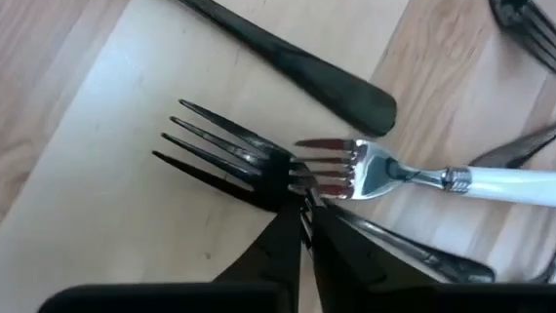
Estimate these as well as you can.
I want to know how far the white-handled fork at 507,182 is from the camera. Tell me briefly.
The distance from the camera to the white-handled fork at 507,182 is 5.6 in.
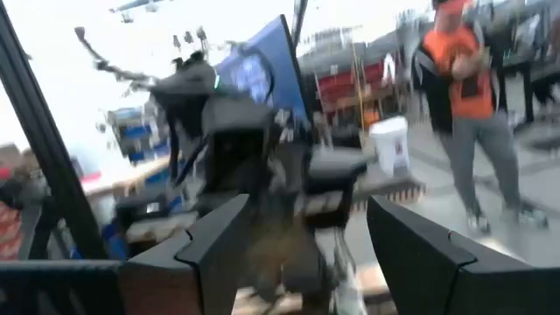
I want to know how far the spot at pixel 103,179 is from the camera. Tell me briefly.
The distance from the camera to the spot at pixel 103,179 is 81.8 in.
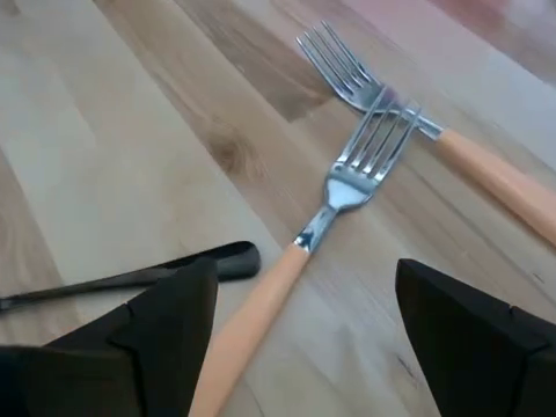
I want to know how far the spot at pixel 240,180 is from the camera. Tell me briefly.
The distance from the camera to the spot at pixel 240,180 is 7.3 in.
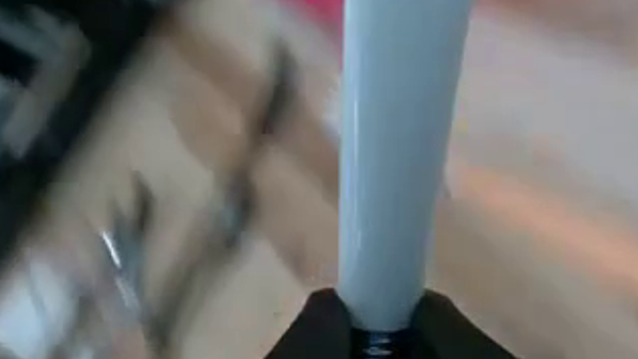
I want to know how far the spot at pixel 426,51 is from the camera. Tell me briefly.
The distance from the camera to the spot at pixel 426,51 is 3.1 in.
